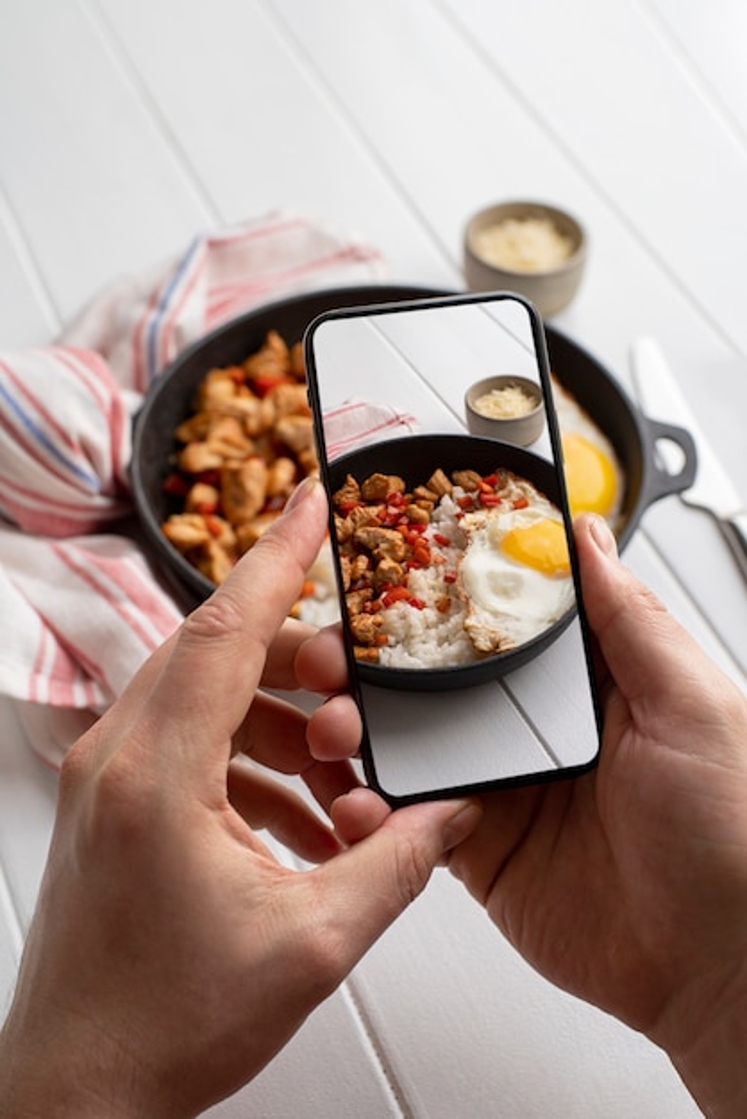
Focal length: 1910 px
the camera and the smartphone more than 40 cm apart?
Yes

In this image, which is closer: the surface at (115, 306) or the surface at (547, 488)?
The surface at (547, 488) is closer.

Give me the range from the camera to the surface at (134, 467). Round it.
78 cm.

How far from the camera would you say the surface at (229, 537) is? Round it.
79 cm, roughly.

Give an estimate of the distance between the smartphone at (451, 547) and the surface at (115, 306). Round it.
About 32 cm.

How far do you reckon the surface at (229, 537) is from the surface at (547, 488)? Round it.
Somewhere around 20 cm.

